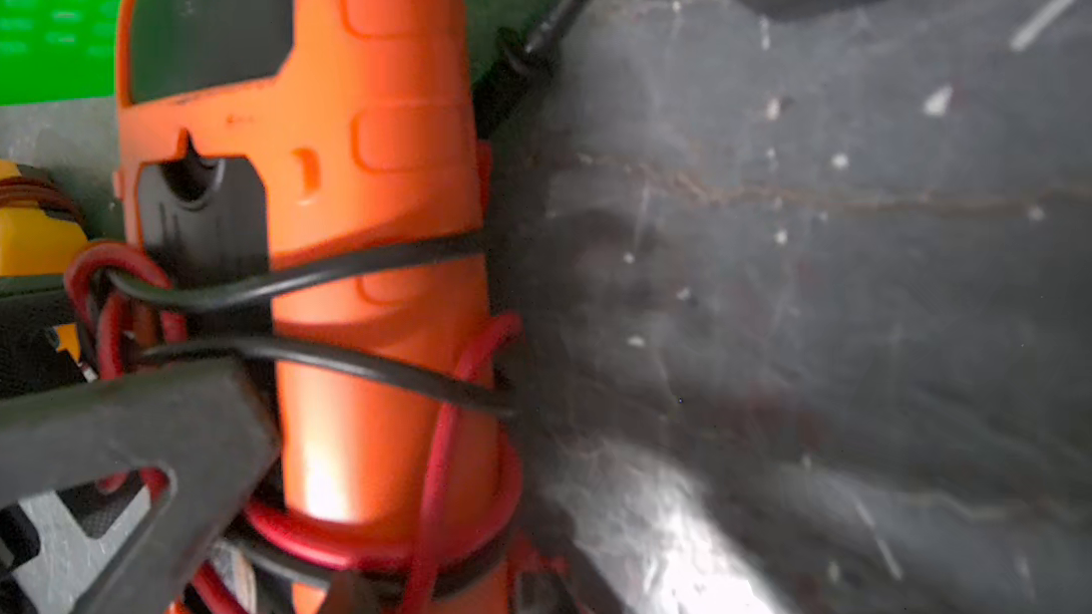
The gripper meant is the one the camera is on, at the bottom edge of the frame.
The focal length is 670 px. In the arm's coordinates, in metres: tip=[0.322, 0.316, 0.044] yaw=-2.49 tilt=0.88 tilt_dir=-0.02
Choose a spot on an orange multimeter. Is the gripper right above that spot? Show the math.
Orange multimeter: pixel (294, 74)
Spot straight below the gripper: (460, 596)
Offset right in the image ≈ -0.013 m
Offset up in the image ≈ 0.068 m
Image right, in the arm's axes = (cos(yaw), sin(yaw)) = (cos(-2.49), sin(-2.49)) = (-0.795, -0.606)
Image up, in the arm's axes = (-sin(yaw), cos(yaw)) = (0.606, -0.795)
Move = offset right * image right + offset up * image up = -0.013 * (-0.795, -0.606) + 0.068 * (0.606, -0.795) = (0.052, -0.046) m
New position = tip + move = (0.322, 0.316) + (0.052, -0.046) = (0.374, 0.270) m
Distance to move = sqrt(0.052^2 + (-0.046)^2) = 0.069 m
Lined up (within 0.02 m)? 0.069 >= 0.02, so no
